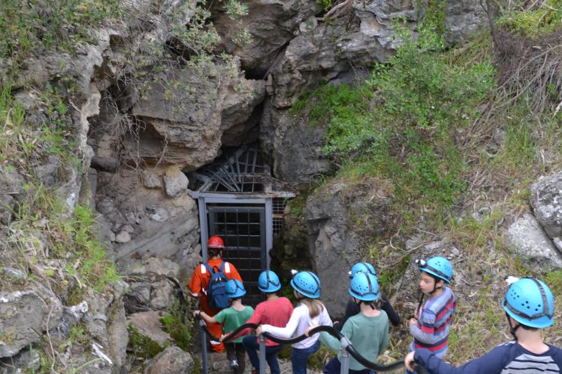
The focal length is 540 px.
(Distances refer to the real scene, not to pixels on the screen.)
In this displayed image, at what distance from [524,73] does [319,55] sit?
10.8 ft

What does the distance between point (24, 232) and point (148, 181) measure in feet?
15.9

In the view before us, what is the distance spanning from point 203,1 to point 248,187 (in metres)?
4.31

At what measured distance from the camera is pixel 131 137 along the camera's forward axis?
8.26 metres

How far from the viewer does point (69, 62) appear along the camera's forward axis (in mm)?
5086

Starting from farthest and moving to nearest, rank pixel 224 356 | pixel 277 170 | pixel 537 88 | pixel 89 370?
pixel 277 170 → pixel 224 356 → pixel 537 88 → pixel 89 370

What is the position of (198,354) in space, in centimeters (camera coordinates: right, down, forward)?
(-116, 238, 775)

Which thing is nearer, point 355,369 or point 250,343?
point 355,369

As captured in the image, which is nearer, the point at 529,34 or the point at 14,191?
the point at 14,191

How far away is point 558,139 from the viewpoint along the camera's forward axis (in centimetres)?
609

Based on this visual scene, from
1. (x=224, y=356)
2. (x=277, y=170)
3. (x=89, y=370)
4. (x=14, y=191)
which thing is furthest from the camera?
(x=277, y=170)

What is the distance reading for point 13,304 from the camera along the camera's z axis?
10.9 feet

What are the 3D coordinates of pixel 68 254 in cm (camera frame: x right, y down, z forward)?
(-154, 50, 407)

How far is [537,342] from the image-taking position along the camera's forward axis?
8.53 feet

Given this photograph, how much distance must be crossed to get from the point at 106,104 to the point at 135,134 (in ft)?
2.26

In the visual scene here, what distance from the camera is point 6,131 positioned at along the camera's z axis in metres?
4.38

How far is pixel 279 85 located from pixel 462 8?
10.2 ft

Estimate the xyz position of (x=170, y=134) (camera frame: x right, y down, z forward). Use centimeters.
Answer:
(-166, -80, 841)

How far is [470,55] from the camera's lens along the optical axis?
7505 millimetres

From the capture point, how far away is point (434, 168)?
6514 mm

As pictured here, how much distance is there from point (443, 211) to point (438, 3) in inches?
131

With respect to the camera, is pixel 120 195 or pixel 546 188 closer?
pixel 546 188

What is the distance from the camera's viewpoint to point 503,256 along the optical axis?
18.5 feet
